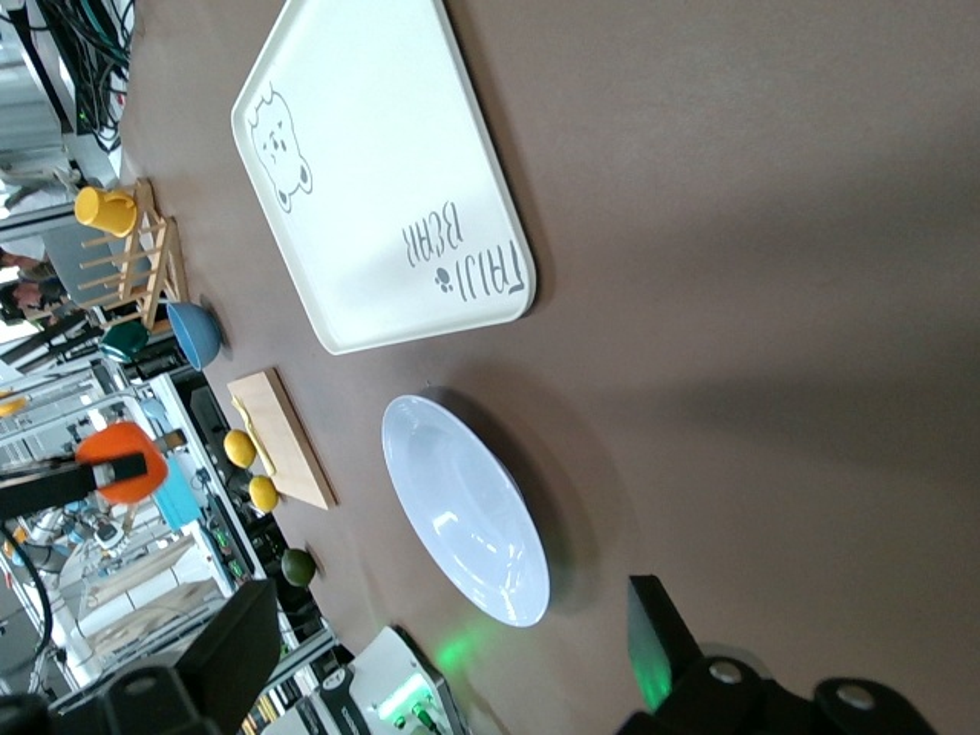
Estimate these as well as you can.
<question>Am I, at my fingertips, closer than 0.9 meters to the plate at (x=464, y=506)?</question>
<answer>Yes</answer>
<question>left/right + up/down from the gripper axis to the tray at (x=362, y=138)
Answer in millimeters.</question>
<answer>Left: 85 millimeters / up: 200 millimeters</answer>
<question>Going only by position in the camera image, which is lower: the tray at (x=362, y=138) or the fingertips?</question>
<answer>The fingertips</answer>
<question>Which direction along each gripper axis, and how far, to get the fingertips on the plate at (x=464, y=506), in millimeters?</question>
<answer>Left: 13 millimeters / down: 113 millimeters / forward: 384 millimeters</answer>
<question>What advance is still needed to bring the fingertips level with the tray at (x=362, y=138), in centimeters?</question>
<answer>Approximately 30.6 centimeters</answer>
